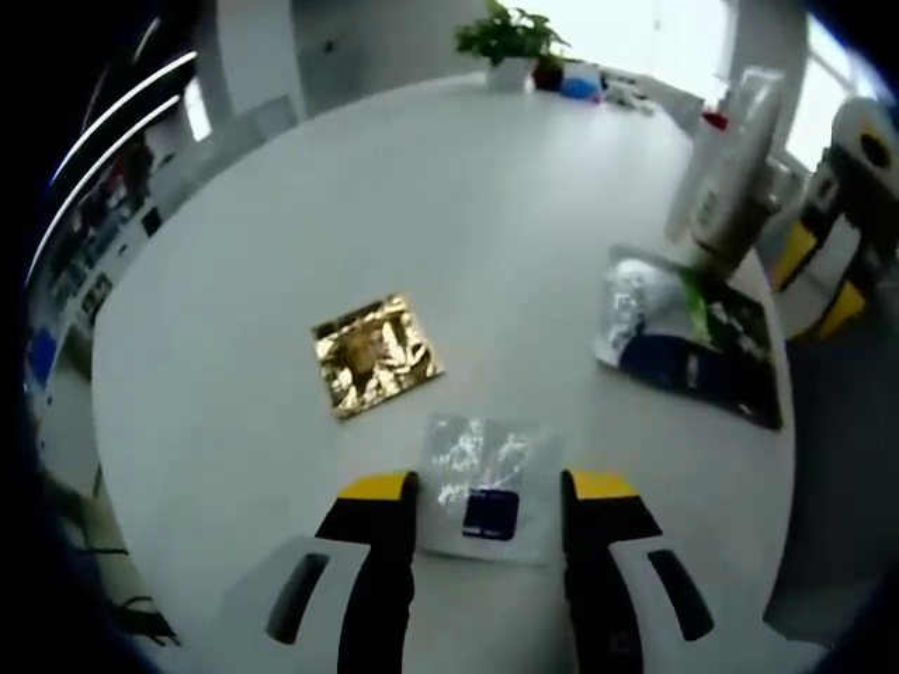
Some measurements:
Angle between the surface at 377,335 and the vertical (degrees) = 90
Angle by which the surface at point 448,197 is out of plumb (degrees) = 90
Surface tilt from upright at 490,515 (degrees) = 86
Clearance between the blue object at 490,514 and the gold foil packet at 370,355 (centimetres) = 5.9
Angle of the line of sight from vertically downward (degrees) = 35
